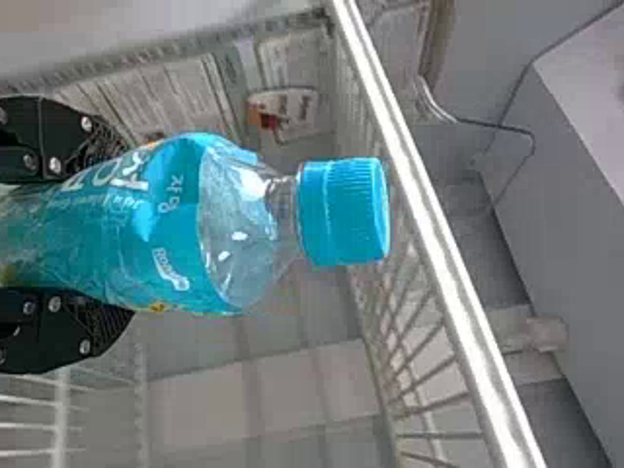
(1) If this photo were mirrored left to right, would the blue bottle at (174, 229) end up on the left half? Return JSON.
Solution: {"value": "no"}
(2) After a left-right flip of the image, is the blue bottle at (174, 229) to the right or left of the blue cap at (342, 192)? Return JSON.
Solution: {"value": "right"}
